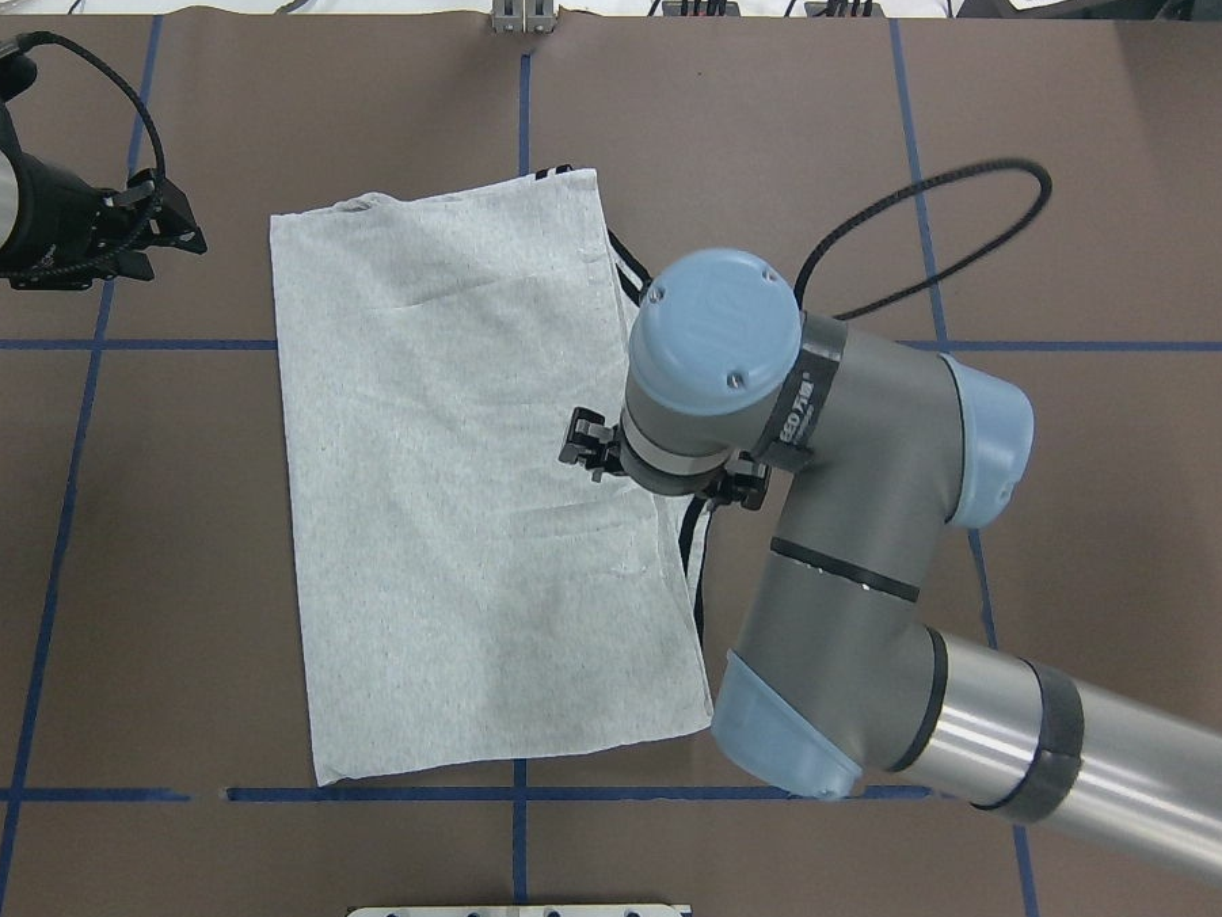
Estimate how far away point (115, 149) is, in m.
0.973
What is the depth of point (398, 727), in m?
0.763
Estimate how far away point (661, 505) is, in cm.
83.0
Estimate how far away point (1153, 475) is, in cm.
86.0
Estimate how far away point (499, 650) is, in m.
0.787
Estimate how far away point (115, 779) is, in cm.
76.0
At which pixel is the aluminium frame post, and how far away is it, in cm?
(521, 2), 99.3 cm
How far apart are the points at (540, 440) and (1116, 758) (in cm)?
52.2
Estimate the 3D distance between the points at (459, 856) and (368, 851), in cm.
7.1
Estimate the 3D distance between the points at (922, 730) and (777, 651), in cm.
7.6
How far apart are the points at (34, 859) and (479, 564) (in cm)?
41.1
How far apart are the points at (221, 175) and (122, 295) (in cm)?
16.0
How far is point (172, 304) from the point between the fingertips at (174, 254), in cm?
17.7
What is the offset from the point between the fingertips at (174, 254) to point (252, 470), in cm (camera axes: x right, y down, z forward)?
2.7, 17.0, 11.1
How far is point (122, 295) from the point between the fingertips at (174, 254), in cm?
20.5
